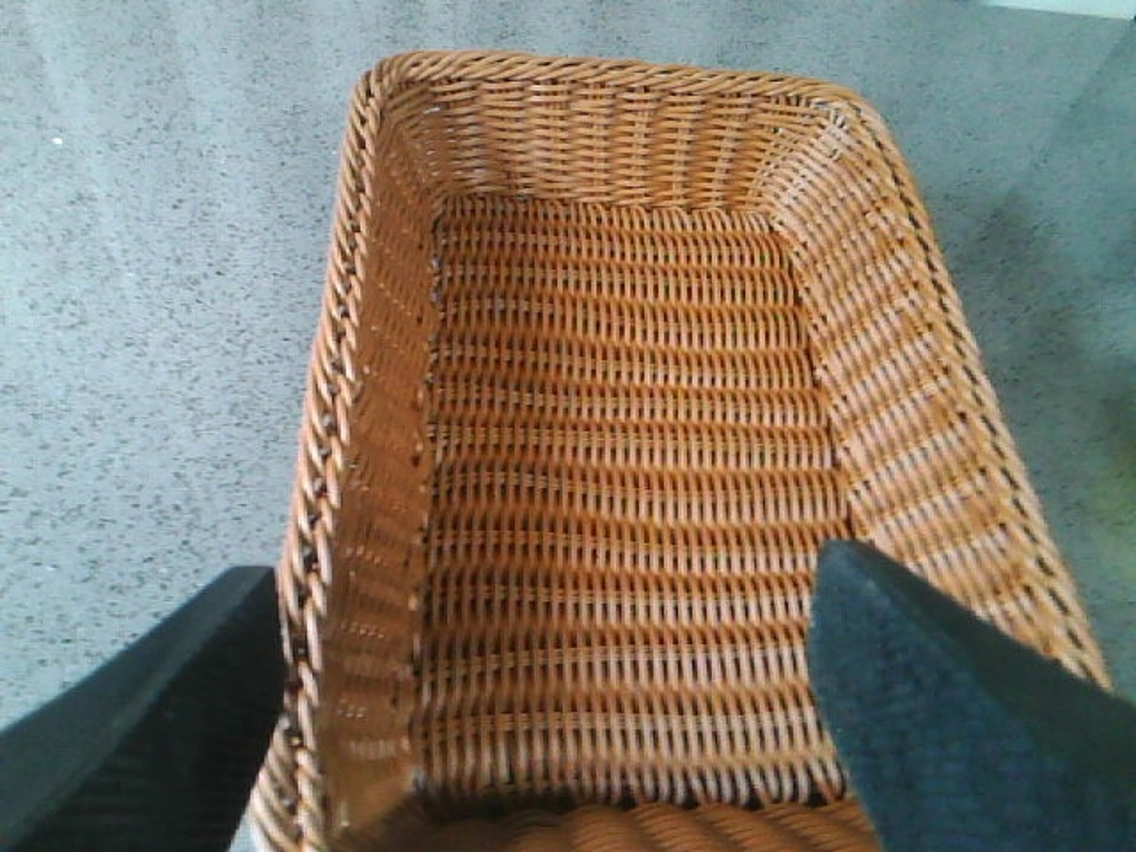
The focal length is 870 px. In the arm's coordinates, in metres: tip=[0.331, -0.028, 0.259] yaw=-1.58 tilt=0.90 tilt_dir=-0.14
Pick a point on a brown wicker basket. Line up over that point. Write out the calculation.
Brown wicker basket: at (645, 347)
Spot straight below the gripper: (449, 793)
Offset right in the picture ≈ 0.070 m
Offset up in the picture ≈ 0.179 m
Picture right, in the arm's axes = (cos(yaw), sin(yaw)) = (cos(-1.58), sin(-1.58)) = (-0.009, -1.000)
Picture up, in the arm's axes = (-sin(yaw), cos(yaw)) = (1.000, -0.009)
Move = offset right * picture right + offset up * picture up = 0.070 * (-0.009, -1.000) + 0.179 * (1.000, -0.009) = (0.178, -0.072) m
New position = tip + move = (0.331, -0.028) + (0.178, -0.072) = (0.509, -0.100) m
Length of the move = sqrt(0.178^2 + (-0.072)^2) = 0.192 m
Lined up to begin with (within 0.02 m)? 0.192 >= 0.02, so no
